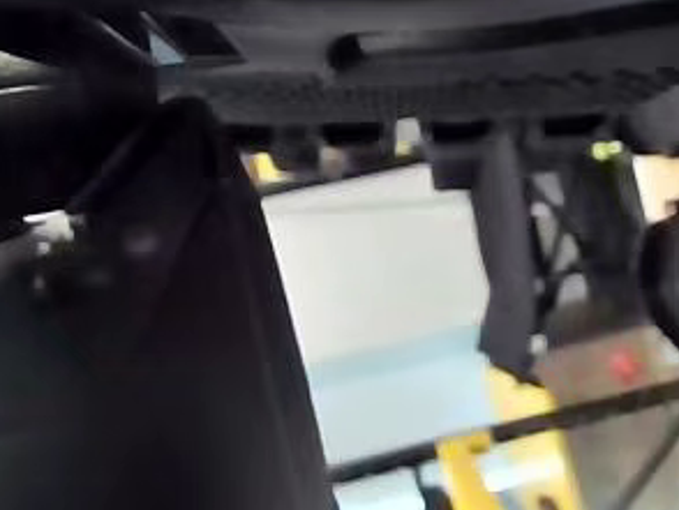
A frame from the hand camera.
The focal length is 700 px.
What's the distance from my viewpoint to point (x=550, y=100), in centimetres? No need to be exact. 9 cm
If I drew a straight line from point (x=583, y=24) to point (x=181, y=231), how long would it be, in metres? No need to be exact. 0.04 m
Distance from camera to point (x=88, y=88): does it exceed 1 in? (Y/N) Y
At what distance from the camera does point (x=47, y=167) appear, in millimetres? 65 mm
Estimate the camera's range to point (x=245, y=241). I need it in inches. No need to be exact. 3 in
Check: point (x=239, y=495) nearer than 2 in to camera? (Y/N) N
